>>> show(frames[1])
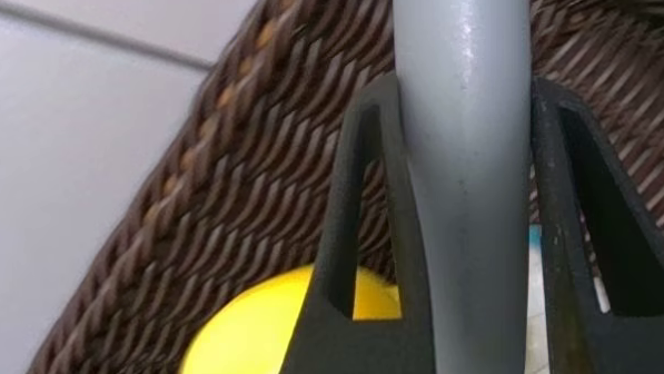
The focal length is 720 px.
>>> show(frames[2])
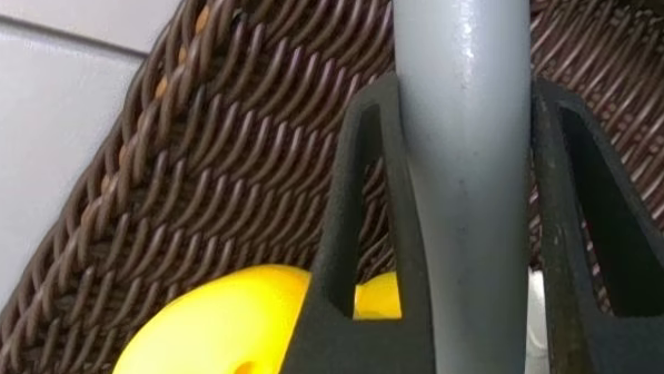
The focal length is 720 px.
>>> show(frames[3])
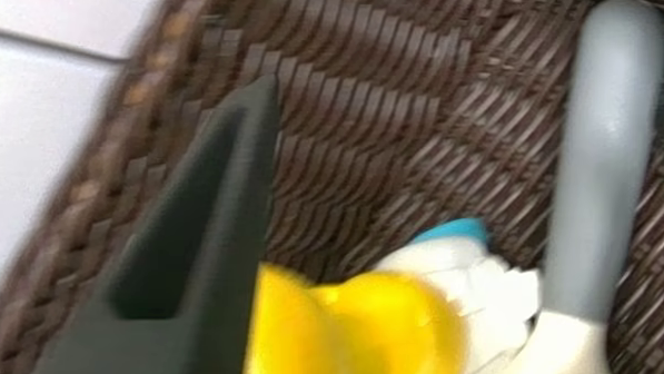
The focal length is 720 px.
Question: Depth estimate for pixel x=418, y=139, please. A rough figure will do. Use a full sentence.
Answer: Along the camera's viewing axis, pixel x=418, y=139 is 236 mm out.

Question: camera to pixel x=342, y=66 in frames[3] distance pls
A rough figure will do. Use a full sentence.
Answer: The camera is separated from pixel x=342, y=66 in frames[3] by 205 mm.

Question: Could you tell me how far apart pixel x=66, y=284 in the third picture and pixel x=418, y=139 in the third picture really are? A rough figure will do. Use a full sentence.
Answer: The distance of pixel x=66, y=284 in the third picture from pixel x=418, y=139 in the third picture is about 113 mm.

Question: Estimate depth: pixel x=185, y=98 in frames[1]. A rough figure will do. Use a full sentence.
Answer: The distance from the camera to pixel x=185, y=98 in frames[1] comes out to 199 mm.

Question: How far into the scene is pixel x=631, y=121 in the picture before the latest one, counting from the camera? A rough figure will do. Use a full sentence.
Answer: The camera is separated from pixel x=631, y=121 in the picture before the latest one by 202 mm.

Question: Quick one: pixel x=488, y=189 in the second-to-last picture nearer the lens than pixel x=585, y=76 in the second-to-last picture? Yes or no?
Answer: Yes.

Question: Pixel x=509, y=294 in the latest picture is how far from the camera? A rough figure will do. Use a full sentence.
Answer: The camera is separated from pixel x=509, y=294 in the latest picture by 186 mm.

